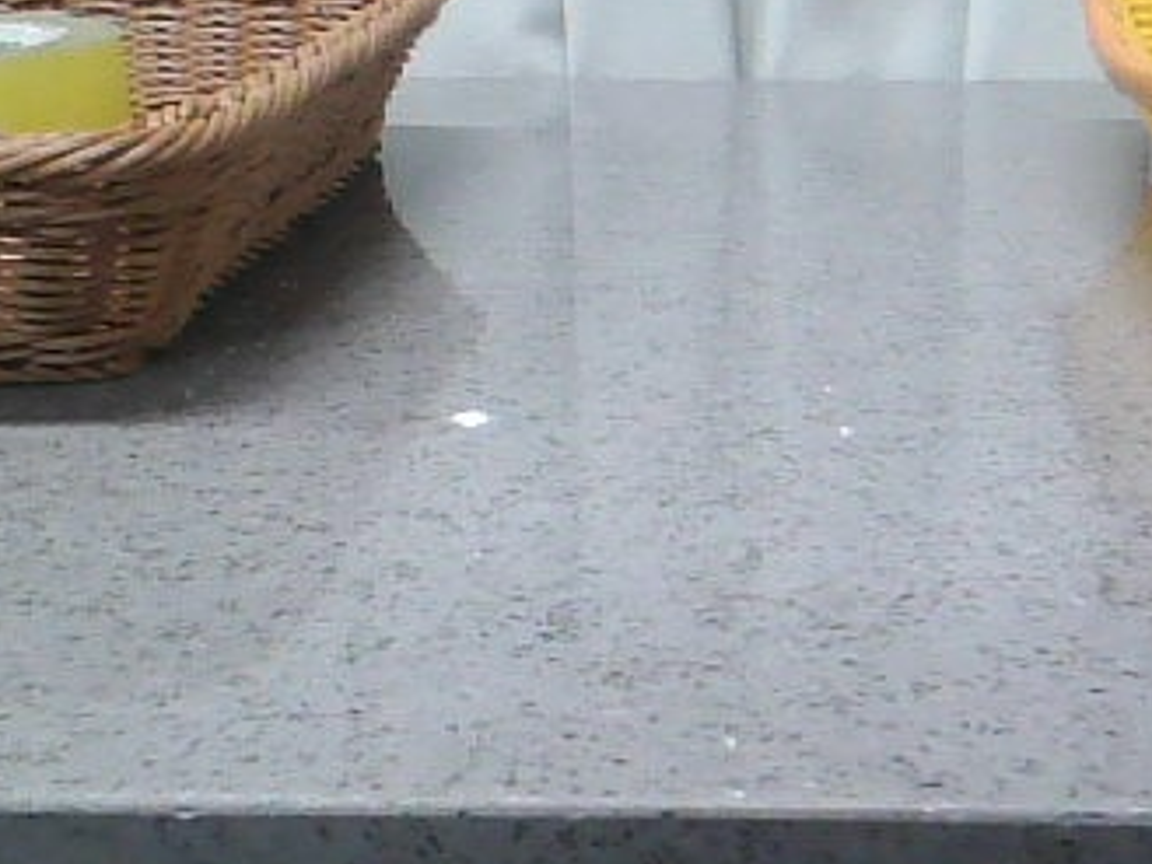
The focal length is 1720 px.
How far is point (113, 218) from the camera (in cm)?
37.4
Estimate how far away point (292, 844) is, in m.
0.253
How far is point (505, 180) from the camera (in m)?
0.857
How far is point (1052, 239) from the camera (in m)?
0.866
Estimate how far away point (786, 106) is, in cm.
84.6
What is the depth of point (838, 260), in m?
0.866
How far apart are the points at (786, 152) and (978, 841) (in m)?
0.655
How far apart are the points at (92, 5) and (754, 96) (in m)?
0.313
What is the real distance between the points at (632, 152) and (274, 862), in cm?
64.2
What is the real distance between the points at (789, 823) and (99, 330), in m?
0.241
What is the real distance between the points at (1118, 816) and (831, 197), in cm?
64.4
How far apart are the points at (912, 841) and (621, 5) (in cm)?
65.1
